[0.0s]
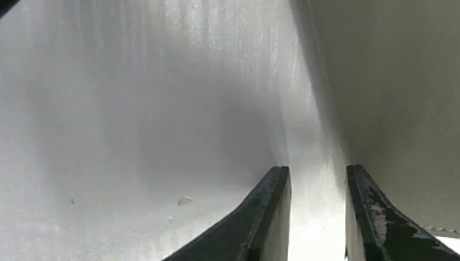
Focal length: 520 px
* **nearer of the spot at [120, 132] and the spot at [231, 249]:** the spot at [231, 249]
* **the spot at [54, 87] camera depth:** 5 in
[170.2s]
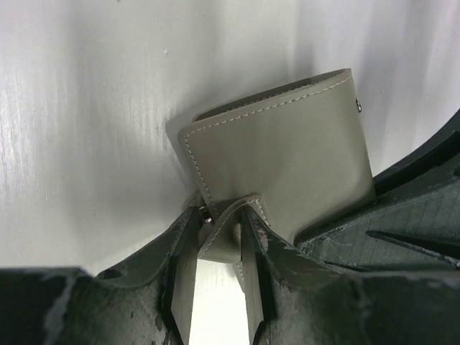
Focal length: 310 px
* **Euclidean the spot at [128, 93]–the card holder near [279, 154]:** 3 in
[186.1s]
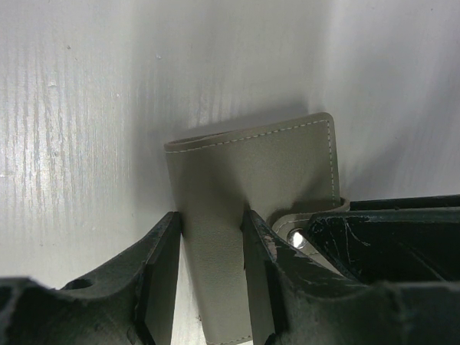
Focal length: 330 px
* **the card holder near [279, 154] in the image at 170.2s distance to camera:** 5 in
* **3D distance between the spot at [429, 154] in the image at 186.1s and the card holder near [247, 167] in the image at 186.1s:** 4 in
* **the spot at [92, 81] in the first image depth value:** 5 in
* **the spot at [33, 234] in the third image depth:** 5 in
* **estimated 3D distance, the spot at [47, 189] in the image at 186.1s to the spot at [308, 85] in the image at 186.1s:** 5 in
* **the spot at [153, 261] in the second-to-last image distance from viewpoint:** 3 in
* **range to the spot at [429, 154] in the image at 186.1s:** 7 in
